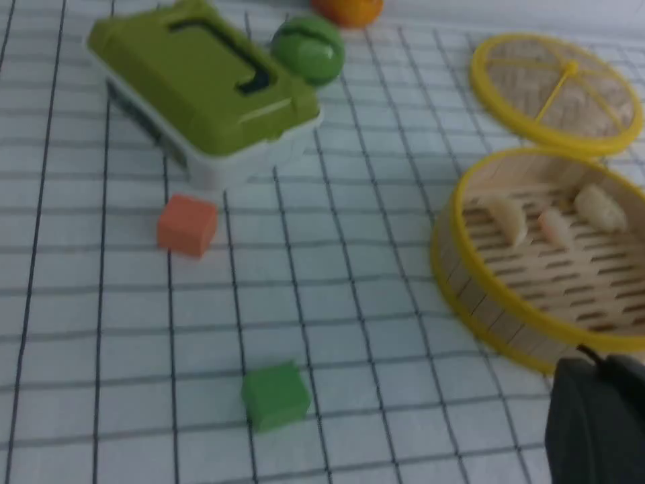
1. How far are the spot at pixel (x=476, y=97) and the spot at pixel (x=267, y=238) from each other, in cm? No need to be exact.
Somewhere around 35 cm.
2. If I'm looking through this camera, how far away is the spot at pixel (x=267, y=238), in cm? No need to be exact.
I'd estimate 54 cm.
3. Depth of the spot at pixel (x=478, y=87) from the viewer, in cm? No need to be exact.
Around 72 cm.
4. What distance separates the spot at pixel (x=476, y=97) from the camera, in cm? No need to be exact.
73 cm from the camera.
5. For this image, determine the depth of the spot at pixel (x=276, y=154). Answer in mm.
Close to 563 mm.
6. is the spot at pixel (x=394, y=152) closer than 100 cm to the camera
yes
